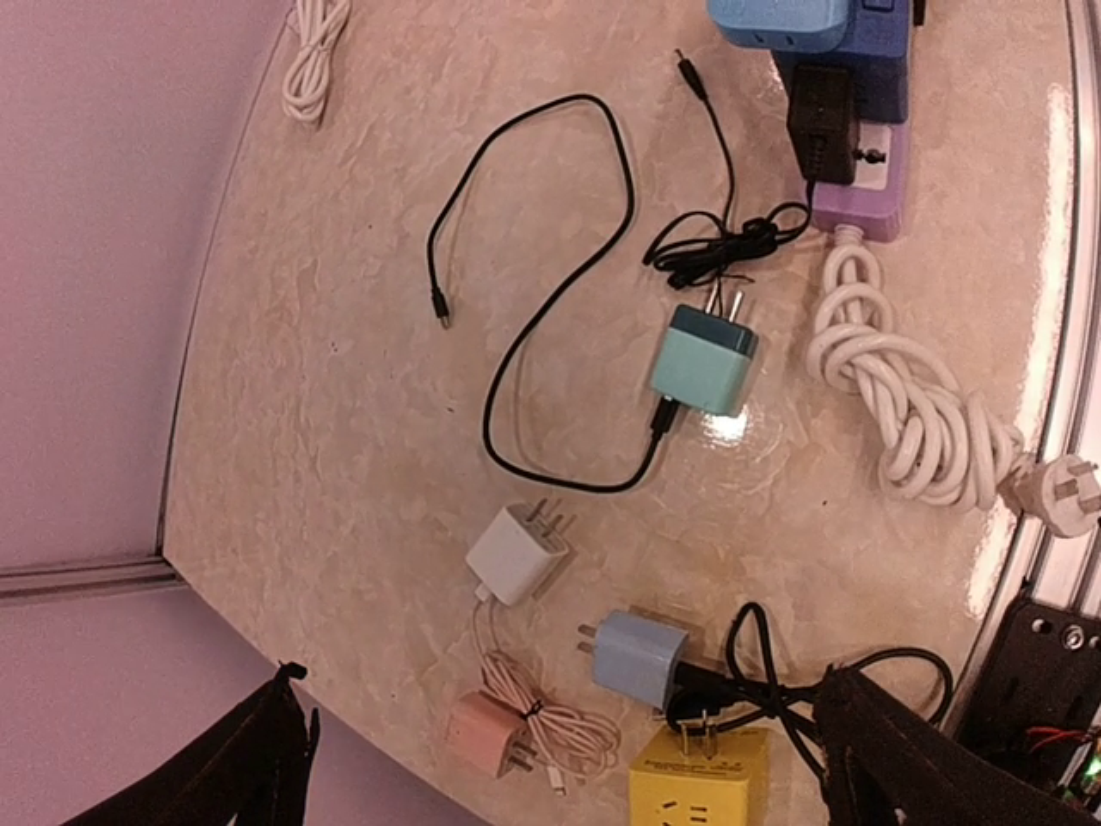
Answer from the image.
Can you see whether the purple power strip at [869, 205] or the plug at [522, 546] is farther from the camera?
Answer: The plug.
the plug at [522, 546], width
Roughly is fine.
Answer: My estimate is 0.04 m.
